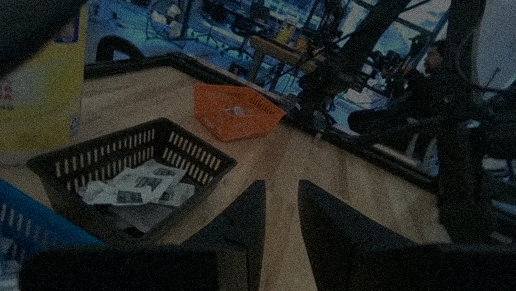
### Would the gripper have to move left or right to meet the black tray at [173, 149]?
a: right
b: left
b

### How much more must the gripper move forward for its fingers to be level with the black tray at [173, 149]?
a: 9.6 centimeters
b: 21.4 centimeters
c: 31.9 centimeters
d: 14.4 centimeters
b

